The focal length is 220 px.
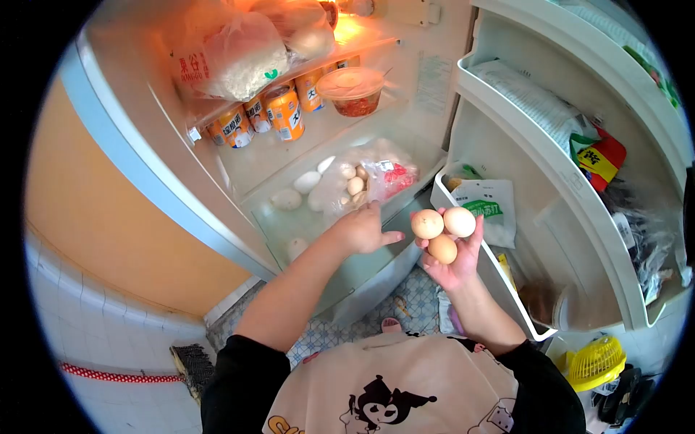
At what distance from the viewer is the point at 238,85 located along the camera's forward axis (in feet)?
0.755

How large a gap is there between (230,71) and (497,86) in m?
0.344

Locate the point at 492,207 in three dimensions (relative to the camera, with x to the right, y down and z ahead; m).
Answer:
(0.256, -0.020, 0.390)

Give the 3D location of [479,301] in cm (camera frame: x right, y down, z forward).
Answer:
(18.6, 13.5, 30.5)

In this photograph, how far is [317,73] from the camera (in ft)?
1.369

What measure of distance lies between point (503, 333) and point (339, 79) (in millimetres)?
576

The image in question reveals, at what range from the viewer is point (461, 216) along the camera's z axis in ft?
0.948

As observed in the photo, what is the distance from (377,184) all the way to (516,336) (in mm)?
409

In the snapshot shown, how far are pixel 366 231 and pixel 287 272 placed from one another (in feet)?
0.421

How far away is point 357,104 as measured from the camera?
431mm

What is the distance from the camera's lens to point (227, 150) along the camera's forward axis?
0.436 m

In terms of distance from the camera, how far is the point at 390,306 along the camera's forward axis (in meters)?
1.324

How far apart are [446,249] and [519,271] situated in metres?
0.258

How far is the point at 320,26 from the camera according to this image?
10.03 inches

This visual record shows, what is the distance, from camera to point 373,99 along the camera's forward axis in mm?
445

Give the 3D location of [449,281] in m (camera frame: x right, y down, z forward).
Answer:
(0.136, 0.102, 0.325)

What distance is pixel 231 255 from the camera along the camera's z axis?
0.844ft
